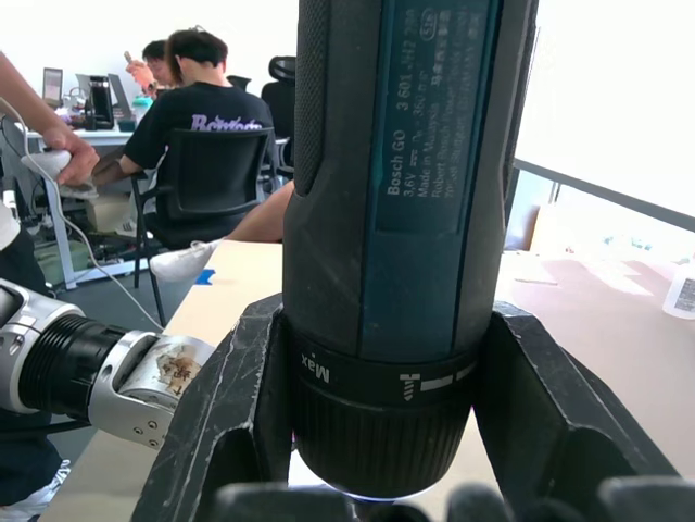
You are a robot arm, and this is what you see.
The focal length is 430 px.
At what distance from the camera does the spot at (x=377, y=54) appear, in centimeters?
5.6 cm.
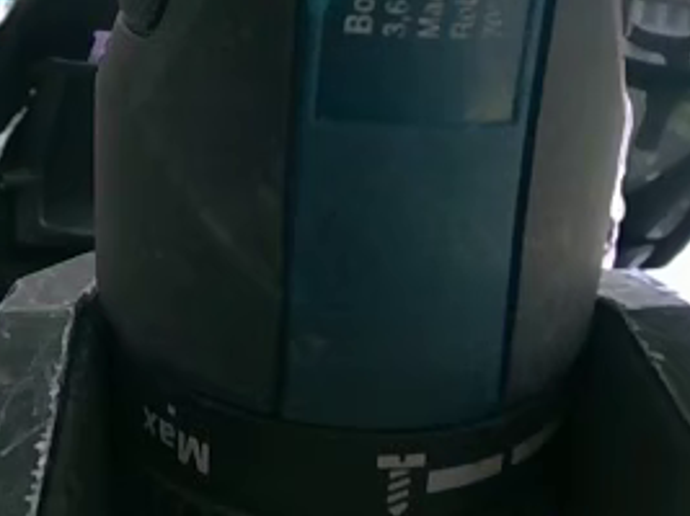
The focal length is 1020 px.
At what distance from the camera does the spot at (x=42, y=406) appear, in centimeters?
6.6 cm.
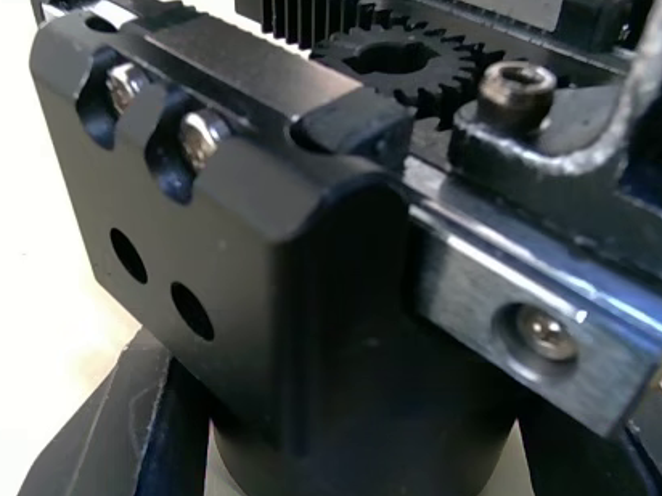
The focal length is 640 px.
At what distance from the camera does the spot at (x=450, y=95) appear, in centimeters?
6.2 cm.
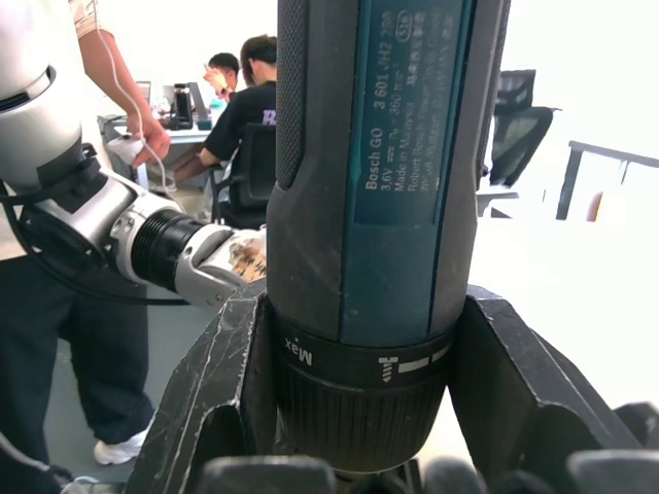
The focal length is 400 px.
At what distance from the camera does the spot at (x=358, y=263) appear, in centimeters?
6.3 cm.
